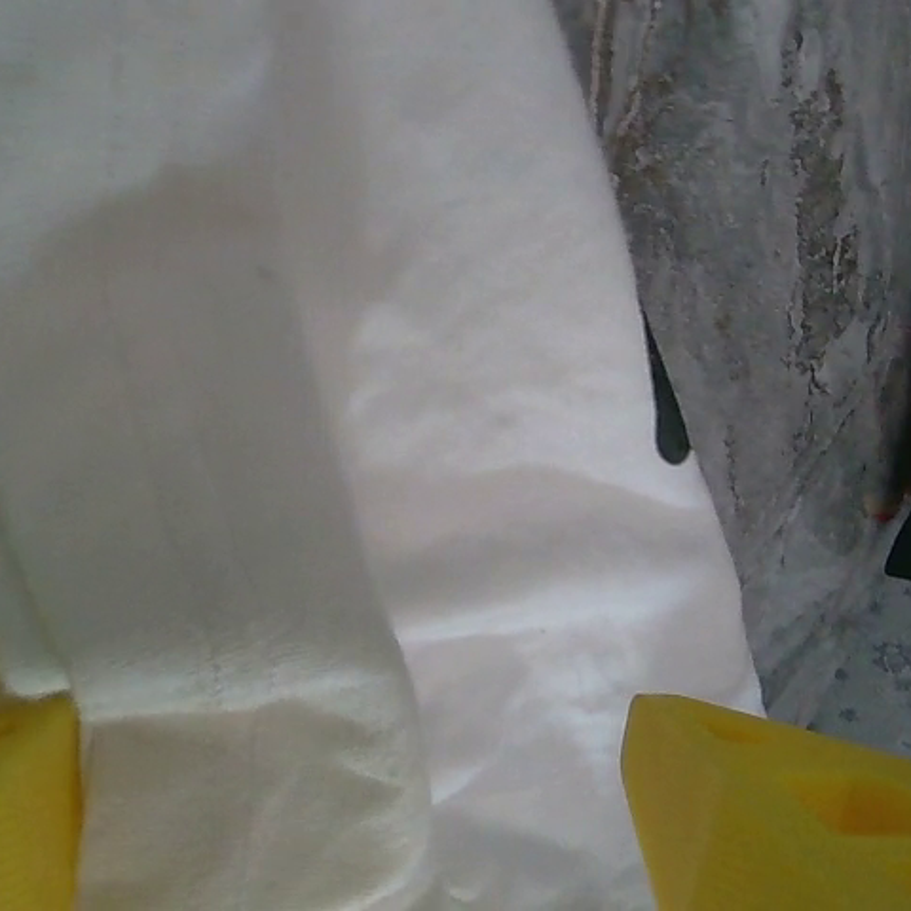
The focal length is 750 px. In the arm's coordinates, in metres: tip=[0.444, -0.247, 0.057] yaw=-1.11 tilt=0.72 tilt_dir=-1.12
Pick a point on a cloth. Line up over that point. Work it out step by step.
Cloth: pixel (245, 760)
Spot straight below the gripper: (307, 691)
Offset right in the picture ≈ -0.008 m
Offset up in the picture ≈ -0.010 m
Picture right, in the arm's axes = (cos(yaw), sin(yaw)) = (cos(-1.11), sin(-1.11)) = (0.445, -0.896)
Picture up, in the arm's axes = (-sin(yaw), cos(yaw)) = (0.896, 0.445)
Move = offset right · picture right + offset up · picture up = -0.008 · (0.445, -0.896) + (-0.010) · (0.896, 0.445) = (-0.013, 0.003) m
New position = tip + move = (0.444, -0.247) + (-0.013, 0.003) = (0.431, -0.244) m
Distance to move = √((-0.013)² + 0.003²) = 0.013 m
Lined up to begin with (within 0.02 m)? 0.013 < 0.02, so yes
